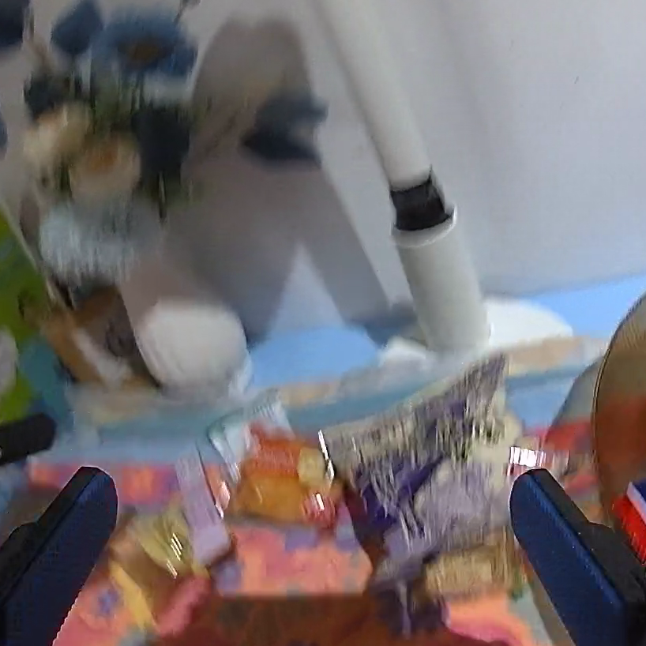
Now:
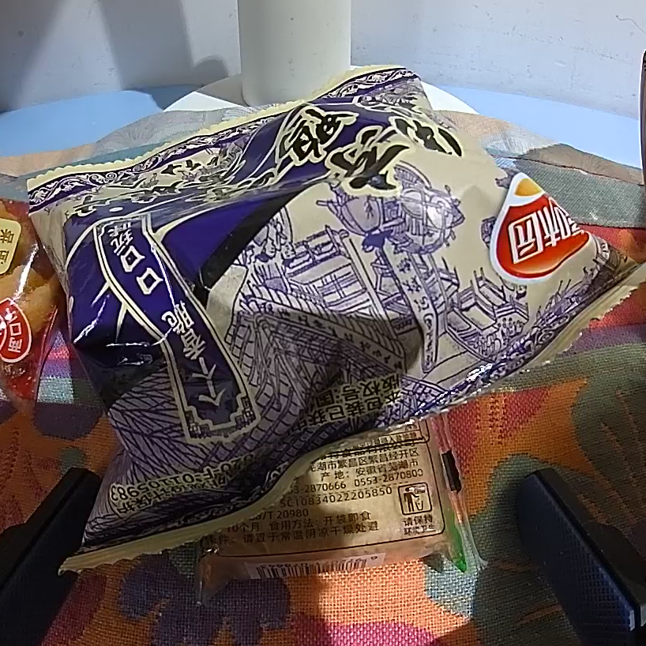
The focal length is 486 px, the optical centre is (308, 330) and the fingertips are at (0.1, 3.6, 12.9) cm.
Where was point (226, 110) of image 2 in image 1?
[416, 361]
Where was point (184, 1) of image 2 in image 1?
[374, 266]
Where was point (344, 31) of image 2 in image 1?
[477, 299]
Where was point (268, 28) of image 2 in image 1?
[432, 309]
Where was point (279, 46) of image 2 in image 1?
[440, 319]
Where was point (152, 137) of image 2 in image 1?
[378, 386]
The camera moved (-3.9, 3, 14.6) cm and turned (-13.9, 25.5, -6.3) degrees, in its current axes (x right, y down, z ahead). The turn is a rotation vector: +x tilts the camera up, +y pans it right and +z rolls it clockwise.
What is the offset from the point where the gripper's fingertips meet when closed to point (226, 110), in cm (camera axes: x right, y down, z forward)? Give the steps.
Match in image 1: (416, 361)
Lens distortion: too large to triangulate
Depth ~ 19.1 cm
Right of the camera ~ -3.5 cm
Down from the camera ~ -9.4 cm
From the fingertips = (right, down, depth) - fingertips = (-3.5, -9.4, 19.1) - (0.1, 3.6, 12.9) = (-3.6, -13.0, 6.2) cm
Would the fingertips close on that exact spot? no
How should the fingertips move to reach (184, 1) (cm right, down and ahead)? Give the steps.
Match in image 1: (374, 266)
Lens distortion: too large to triangulate
Depth ~ 21.4 cm
Right of the camera ~ -6.8 cm
Down from the camera ~ -17.9 cm
From the fingertips = (right, down, depth) - fingertips = (-6.8, -17.9, 21.4) - (0.1, 3.6, 12.9) = (-6.9, -21.5, 8.5) cm
Would the fingertips close on that exact spot? no
